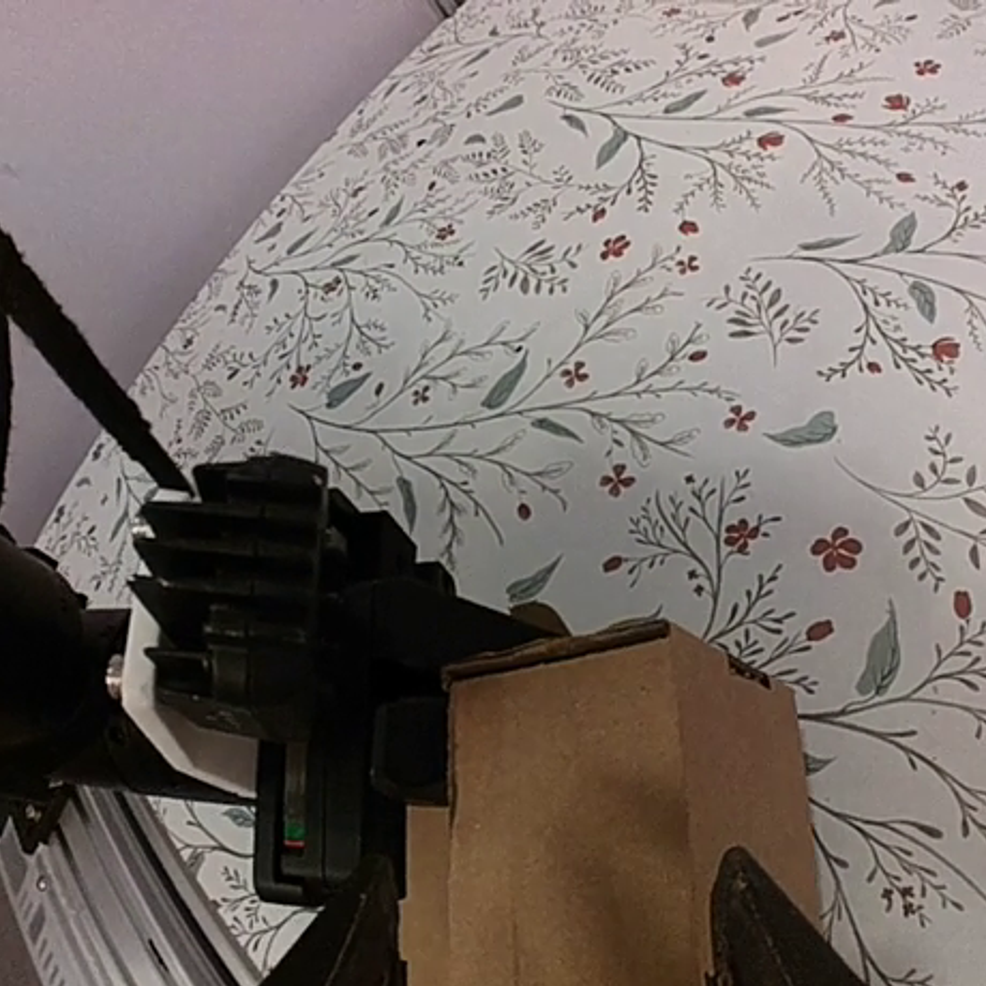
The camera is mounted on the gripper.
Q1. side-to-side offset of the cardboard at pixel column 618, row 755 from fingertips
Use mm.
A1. right 12 millimetres

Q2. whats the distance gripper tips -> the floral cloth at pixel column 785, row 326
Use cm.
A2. 25.4 centimetres

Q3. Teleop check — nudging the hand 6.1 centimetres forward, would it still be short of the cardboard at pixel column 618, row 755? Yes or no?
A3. no

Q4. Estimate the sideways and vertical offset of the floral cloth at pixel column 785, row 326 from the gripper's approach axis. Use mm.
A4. right 101 millimetres, up 36 millimetres

